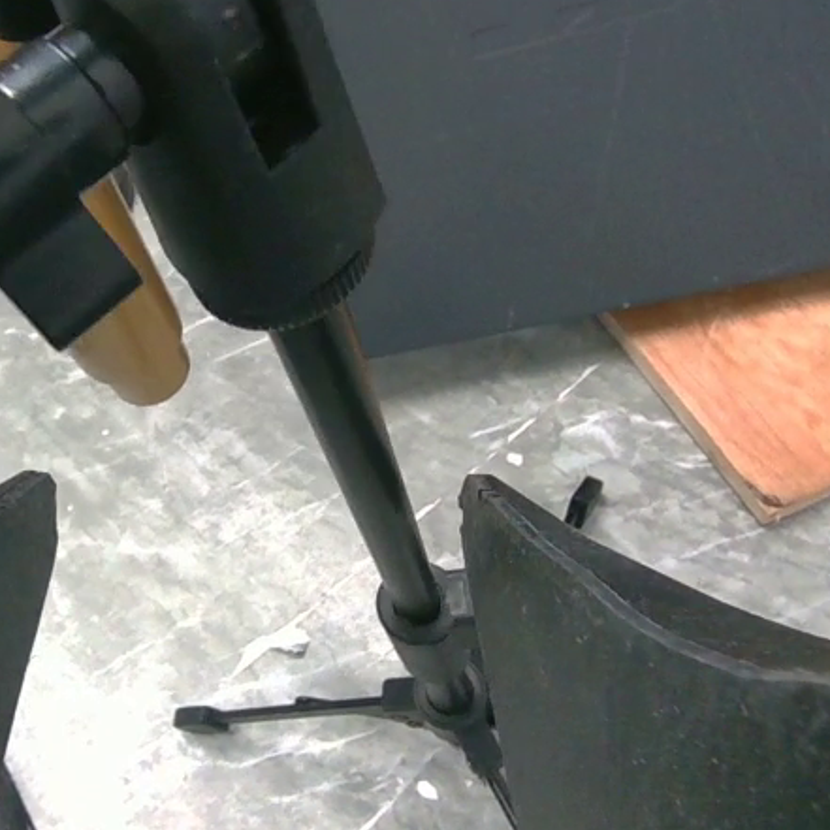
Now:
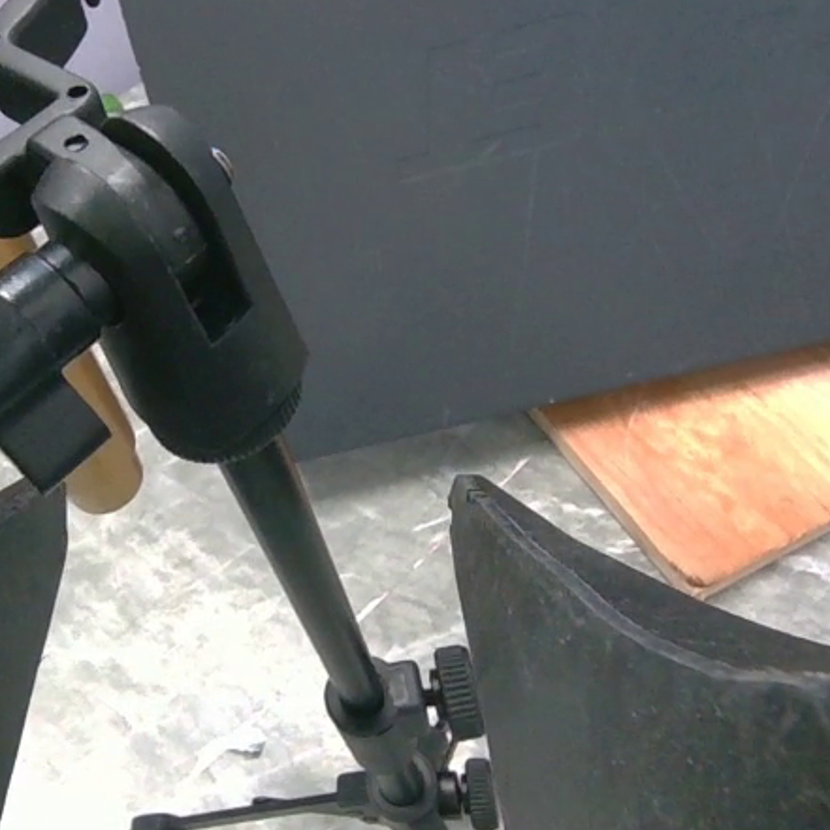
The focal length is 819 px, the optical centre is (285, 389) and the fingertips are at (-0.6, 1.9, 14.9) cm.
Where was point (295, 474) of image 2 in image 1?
[356, 361]
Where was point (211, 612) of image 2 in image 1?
[259, 512]
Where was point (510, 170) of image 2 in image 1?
[600, 44]
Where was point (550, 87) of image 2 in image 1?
out of view
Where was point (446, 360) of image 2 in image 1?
[513, 258]
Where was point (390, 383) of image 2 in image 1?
[451, 281]
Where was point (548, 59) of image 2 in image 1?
out of view
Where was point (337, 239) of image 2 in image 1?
[402, 123]
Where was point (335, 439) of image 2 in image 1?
[390, 339]
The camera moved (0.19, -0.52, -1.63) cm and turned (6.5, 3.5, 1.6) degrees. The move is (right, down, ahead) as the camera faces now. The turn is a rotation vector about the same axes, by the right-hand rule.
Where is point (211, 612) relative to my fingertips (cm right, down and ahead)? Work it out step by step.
Match in image 1: (259, 512)
Lens distortion: small
With the camera's turn undone = (259, 512) rotated by (-6.5, -3.5, -1.6) degrees = (212, 611)
Disparity in x = 212 - 211 = 1 px, too small to triangulate
Estimated depth ≈ 38.8 cm
Right of the camera = (x - centre x) × depth / focal length = (211 - 285) × 38.8 / 819 = -3.5 cm
Down from the camera = (y - centre y) × depth / focal length = (612 - 389) × 38.8 / 819 = 10.6 cm
From the fingertips = (right, down, depth) - fingertips = (-3.5, 10.6, 38.8) - (-0.6, 1.9, 14.9) = (-2.9, 8.7, 23.9) cm
Would the fingertips close on that exact spot? no
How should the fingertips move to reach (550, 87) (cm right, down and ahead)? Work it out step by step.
Match in image 1: out of view, so can't triangulate
Estimated depth ≈ 32.3 cm
Right of the camera = (x - centre x) × depth / focal length = (550 - 285) × 32.3 / 819 = 10.5 cm
Down from the camera = (y - centre y) × depth / focal length = (87 - 389) × 32.3 / 819 = -11.9 cm
From the fingertips = (right, down, depth) - fingertips = (10.5, -11.9, 32.3) - (-0.6, 1.9, 14.9) = (11.1, -13.8, 17.4) cm
Would the fingertips close on that exact spot? no
